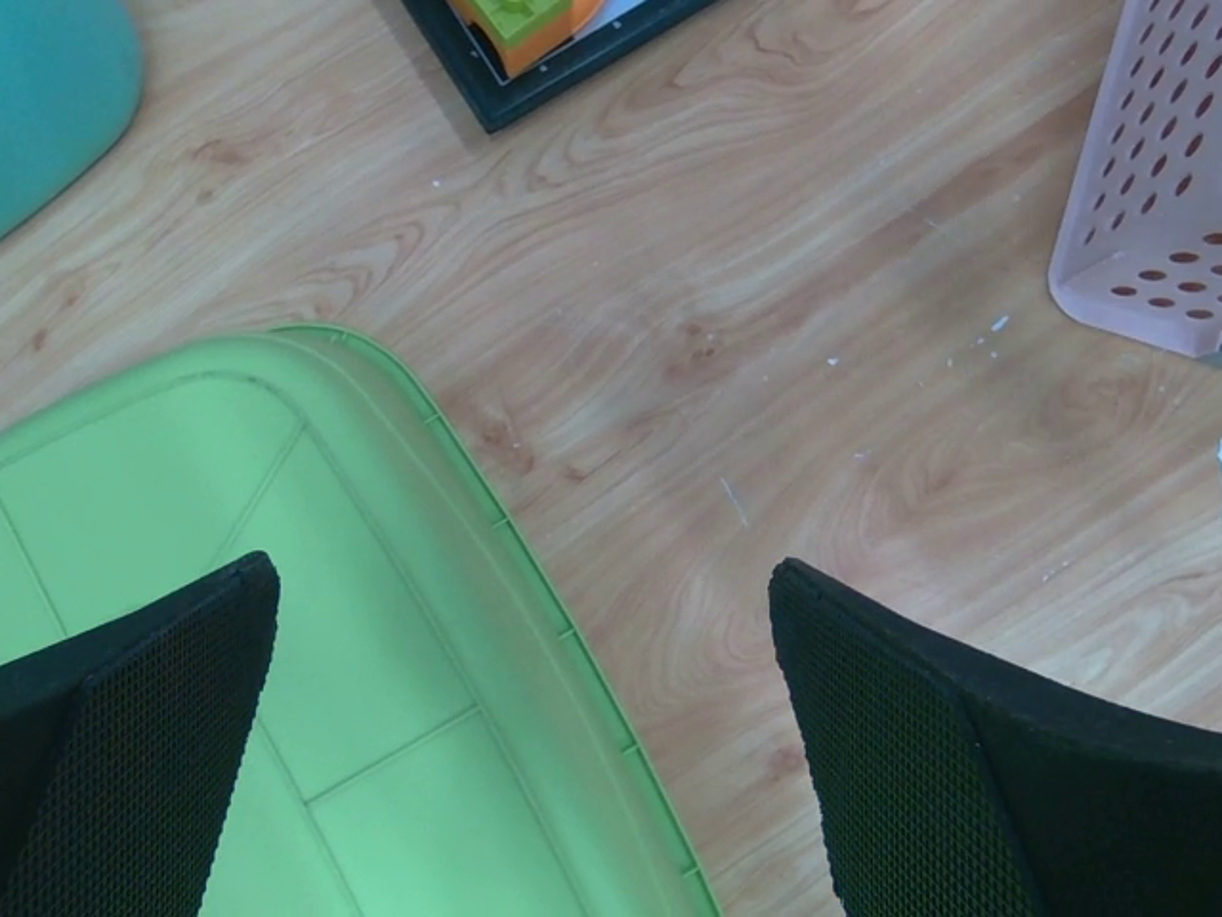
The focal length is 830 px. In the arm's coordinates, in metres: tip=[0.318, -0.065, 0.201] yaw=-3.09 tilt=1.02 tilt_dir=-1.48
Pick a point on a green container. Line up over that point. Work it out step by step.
Green container: pixel (451, 791)
Where the gripper would land: (559, 581)
Gap right in the image ≈ -0.030 m
Gap up in the image ≈ -0.066 m
Image right, in the arm's axes = (cos(yaw), sin(yaw)) = (cos(-3.09), sin(-3.09)) = (-0.999, -0.052)
Image up, in the arm's axes = (-sin(yaw), cos(yaw)) = (0.052, -0.999)
Move = gap right * image right + gap up * image up = -0.030 * (-0.999, -0.052) + (-0.066) * (0.052, -0.999) = (0.027, 0.067) m
Goal = tip + move = (0.318, -0.065) + (0.027, 0.067) = (0.345, 0.002) m
Length of the move = sqrt(0.027^2 + 0.067^2) = 0.072 m
Lined up before moving (within 0.02 m)? 0.072 >= 0.02, so no
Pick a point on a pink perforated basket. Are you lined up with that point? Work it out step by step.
Pink perforated basket: pixel (1186, 247)
Where the gripper would land: (559, 581)
Gap right in the image ≈ 0.214 m
Gap up in the image ≈ 0.114 m
Image right, in the arm's axes = (cos(yaw), sin(yaw)) = (cos(-3.09), sin(-3.09)) = (-0.999, -0.052)
Image up, in the arm's axes = (-sin(yaw), cos(yaw)) = (0.052, -0.999)
Move = gap right * image right + gap up * image up = 0.214 * (-0.999, -0.052) + 0.114 * (0.052, -0.999) = (-0.208, -0.125) m
Goal = tip + move = (0.318, -0.065) + (-0.208, -0.125) = (0.110, -0.190) m
Length of the move = sqrt((-0.208)^2 + (-0.125)^2) = 0.243 m
Lined up (within 0.02 m)? 0.243 >= 0.02, so no
